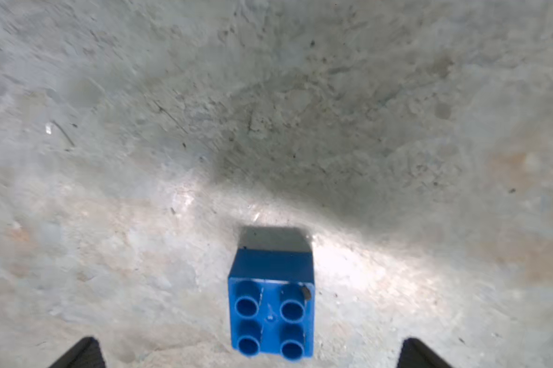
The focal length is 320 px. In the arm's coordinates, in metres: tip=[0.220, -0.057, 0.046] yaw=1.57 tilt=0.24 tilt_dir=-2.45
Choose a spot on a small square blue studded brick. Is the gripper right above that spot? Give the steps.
Small square blue studded brick: at (272, 311)
Where the gripper would land: (257, 306)
Error right in the image ≈ 0.005 m
Error up in the image ≈ -0.003 m
Image right, in the arm's axes = (cos(yaw), sin(yaw)) = (cos(1.57), sin(1.57)) = (0.001, 1.000)
Image up, in the arm's axes = (-sin(yaw), cos(yaw)) = (-1.000, 0.001)
Move = error right × image right + error up × image up = 0.005 × (0.001, 1.000) + (-0.003) × (-1.000, 0.001) = (0.003, 0.005) m
New position = tip + move = (0.220, -0.057) + (0.003, 0.005) = (0.223, -0.052) m
Distance to move = √(0.003² + 0.005²) = 0.006 m
Lined up (within 0.02 m)? 0.006 < 0.02, so yes
